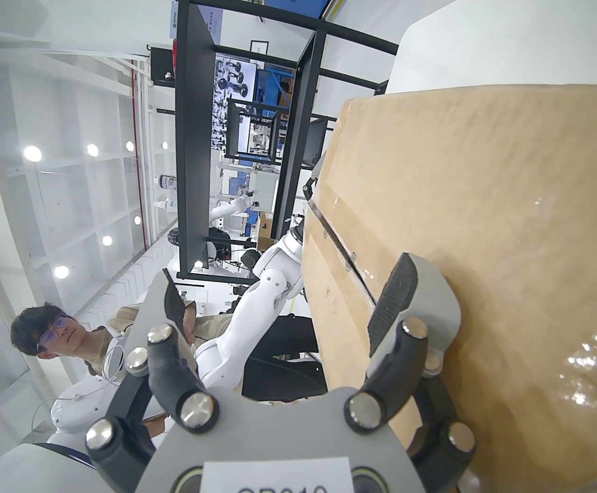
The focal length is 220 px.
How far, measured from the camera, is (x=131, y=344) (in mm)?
79

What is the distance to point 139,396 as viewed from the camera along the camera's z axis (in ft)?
0.23

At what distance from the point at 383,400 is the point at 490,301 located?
0.06 m

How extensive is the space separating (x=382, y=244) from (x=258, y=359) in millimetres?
733

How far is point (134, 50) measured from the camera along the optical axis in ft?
7.92

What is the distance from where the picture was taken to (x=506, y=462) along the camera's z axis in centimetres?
6.8

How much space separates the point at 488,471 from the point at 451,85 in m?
0.41

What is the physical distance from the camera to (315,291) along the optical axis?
10.32 inches

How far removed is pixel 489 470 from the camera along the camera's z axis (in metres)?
0.07

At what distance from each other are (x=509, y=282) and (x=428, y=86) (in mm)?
408

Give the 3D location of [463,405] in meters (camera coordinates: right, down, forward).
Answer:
(0.063, 0.059, 0.081)

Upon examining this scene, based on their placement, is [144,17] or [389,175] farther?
[144,17]

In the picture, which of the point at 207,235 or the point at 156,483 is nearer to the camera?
the point at 156,483

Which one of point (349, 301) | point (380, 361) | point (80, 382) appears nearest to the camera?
point (380, 361)

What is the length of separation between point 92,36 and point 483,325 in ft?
13.63

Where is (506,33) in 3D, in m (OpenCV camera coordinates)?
(0.236, -0.241, 0.215)

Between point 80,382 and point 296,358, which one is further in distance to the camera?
point 296,358

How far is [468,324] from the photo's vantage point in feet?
0.28

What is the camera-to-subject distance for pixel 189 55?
53.2 centimetres

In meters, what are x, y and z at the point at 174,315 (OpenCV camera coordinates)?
(-0.049, 0.028, 0.091)

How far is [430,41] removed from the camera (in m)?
0.34

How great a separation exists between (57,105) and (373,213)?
4.62 meters

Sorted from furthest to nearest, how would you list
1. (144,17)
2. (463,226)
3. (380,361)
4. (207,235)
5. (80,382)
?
(144,17) → (207,235) → (80,382) → (463,226) → (380,361)
